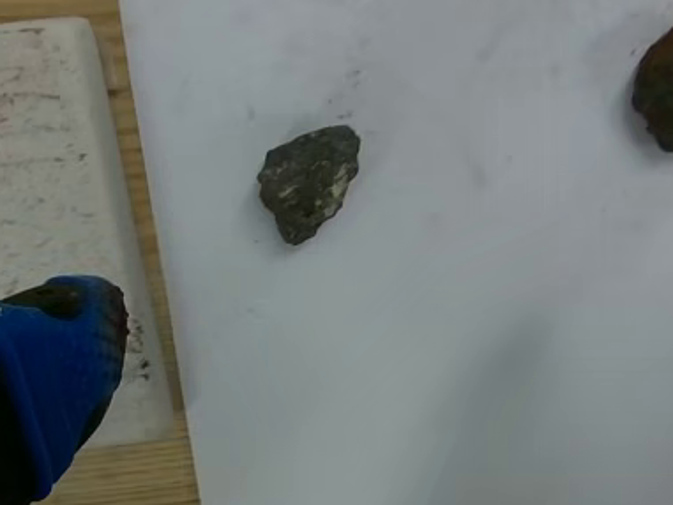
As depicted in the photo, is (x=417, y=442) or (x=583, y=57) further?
(x=417, y=442)

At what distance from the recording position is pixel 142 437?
0.169 metres

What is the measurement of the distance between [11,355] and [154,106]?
0.091 meters

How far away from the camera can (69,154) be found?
0.498 ft

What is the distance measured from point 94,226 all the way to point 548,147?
0.106 metres

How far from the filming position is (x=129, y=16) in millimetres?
157

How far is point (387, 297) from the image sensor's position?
0.175m

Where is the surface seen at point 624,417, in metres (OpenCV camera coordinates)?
(0.079, 0.045, 0.185)

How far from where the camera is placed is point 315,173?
149 millimetres

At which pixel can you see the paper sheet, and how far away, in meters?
(486, 15), 0.159 meters

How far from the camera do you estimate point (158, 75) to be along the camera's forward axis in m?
0.160

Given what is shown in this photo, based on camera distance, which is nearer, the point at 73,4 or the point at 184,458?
the point at 73,4

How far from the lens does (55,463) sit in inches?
3.62

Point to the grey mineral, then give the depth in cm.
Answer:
(308,184), 14.9 cm

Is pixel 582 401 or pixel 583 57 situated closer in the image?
pixel 583 57

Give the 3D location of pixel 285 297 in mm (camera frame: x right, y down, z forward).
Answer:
(-13, 11, 174)

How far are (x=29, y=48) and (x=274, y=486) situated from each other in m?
0.123

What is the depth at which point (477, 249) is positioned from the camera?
172 millimetres

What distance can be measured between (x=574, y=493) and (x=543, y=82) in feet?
0.371
